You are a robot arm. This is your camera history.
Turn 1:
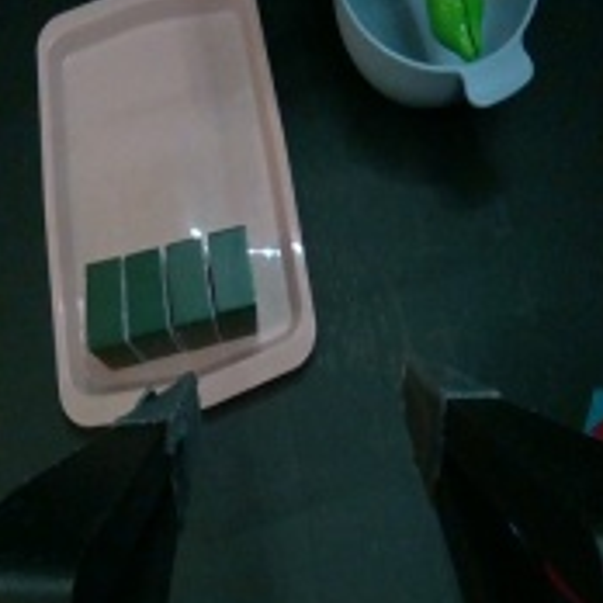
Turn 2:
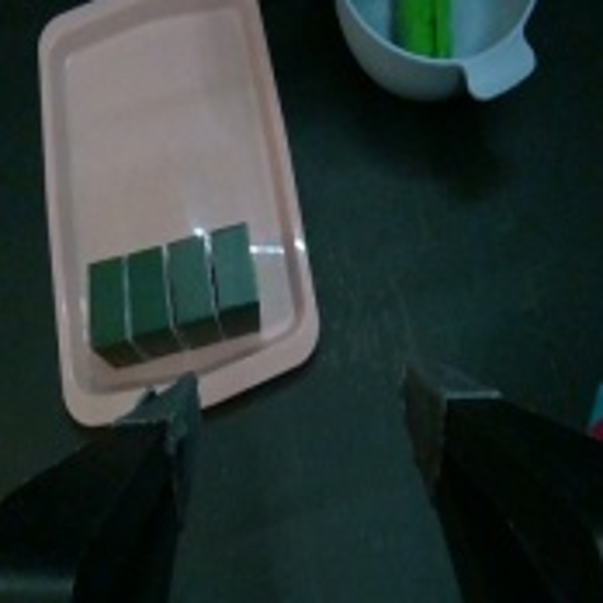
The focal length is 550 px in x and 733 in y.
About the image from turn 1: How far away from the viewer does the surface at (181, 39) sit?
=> It's 0.375 m away.
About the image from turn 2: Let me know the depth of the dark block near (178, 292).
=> Depth: 0.287 m.
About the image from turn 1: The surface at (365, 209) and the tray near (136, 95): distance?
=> They're about 0.163 m apart.
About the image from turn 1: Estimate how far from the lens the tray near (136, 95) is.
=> I'd say 0.363 m.
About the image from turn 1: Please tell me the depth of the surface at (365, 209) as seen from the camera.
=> Maybe 0.346 m.
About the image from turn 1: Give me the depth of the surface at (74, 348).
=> Approximately 0.312 m.
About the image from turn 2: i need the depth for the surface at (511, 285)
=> Around 0.332 m.
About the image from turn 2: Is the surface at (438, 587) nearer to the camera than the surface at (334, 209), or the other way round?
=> Closer: the surface at (438, 587)
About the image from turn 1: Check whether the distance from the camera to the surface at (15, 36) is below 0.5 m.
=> Yes
